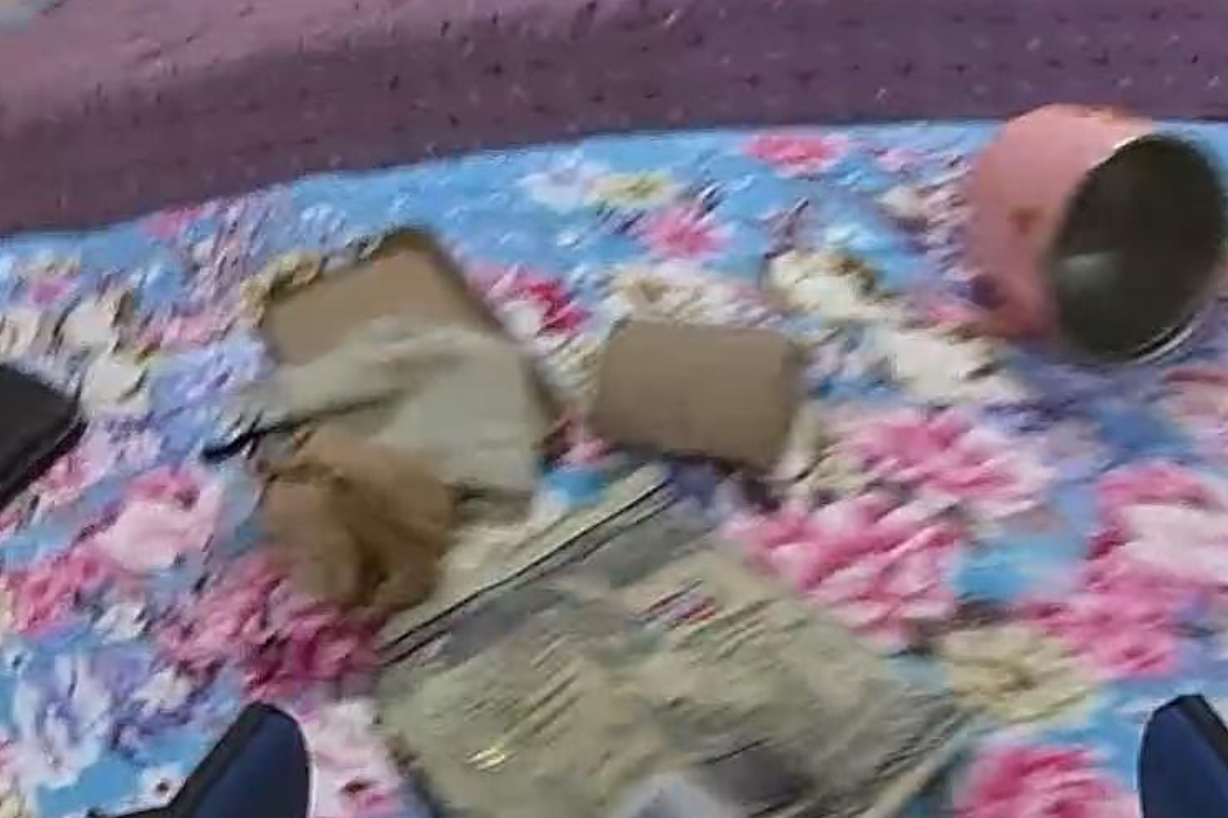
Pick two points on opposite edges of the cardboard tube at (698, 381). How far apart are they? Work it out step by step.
Real size ≈ 4.2 cm
Endpoints: (680, 460), (712, 322)
Size in pixels = sqrt((712 - 680)^2 + (460 - 322)^2) = 142 px
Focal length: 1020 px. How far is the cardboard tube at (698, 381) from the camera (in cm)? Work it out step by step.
Distance = focal length * real size / size in pixels = 1020 * 4.2 / 142 = 30.2 cm
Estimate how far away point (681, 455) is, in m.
0.29
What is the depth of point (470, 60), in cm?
91.2
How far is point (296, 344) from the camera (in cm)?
34.7
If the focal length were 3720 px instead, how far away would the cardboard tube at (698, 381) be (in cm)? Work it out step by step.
Distance = focal length * real size / size in pixels = 3720 * 4.2 / 142 = 110.0 cm
